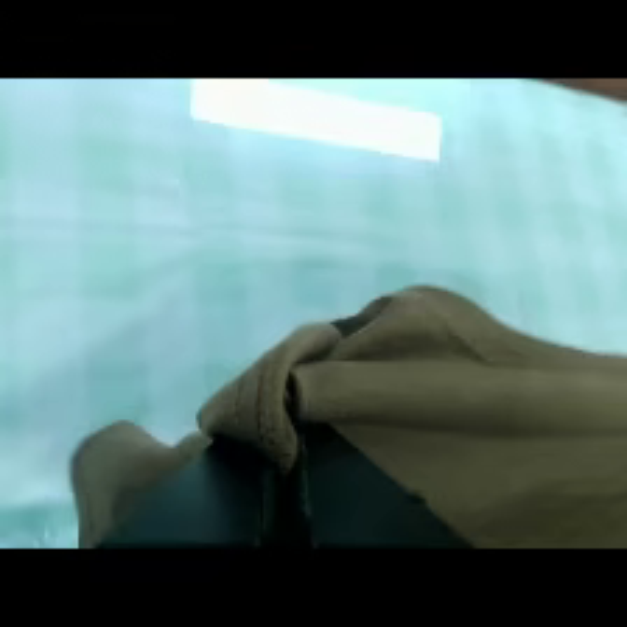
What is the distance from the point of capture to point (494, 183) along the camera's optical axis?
64.8 centimetres

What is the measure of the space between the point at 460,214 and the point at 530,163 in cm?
13.0

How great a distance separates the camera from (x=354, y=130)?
0.583 metres

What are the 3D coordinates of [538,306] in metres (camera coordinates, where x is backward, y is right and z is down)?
(-0.625, 0.229, -0.017)

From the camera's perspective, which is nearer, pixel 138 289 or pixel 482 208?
pixel 138 289

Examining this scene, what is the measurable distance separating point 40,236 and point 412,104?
37.1 cm

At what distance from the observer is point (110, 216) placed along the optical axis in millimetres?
453

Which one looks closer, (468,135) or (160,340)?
(160,340)

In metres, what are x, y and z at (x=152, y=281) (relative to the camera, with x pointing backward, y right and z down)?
(-0.455, -0.094, -0.029)

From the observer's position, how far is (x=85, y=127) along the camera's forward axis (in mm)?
465

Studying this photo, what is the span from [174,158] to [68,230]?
0.329ft

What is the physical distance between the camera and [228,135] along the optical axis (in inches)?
20.43

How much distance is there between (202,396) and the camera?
1.465 ft

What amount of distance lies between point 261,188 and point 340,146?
9.5 cm

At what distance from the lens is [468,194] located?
0.627 metres

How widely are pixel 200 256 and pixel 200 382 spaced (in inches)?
3.61

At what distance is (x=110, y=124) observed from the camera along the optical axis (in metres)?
0.475

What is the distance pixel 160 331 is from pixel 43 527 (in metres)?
0.140

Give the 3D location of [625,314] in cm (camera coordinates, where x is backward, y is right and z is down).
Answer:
(-67.7, 33.6, -1.0)

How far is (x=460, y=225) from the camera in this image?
60.9cm

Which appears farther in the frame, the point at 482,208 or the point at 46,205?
the point at 482,208
